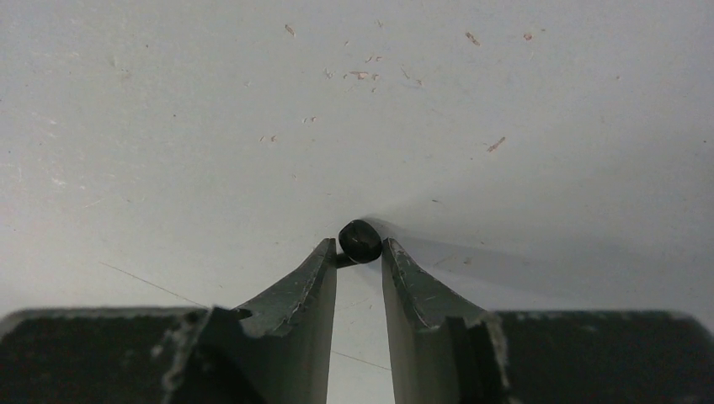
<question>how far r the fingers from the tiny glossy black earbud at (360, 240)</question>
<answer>0.4 cm.</answer>
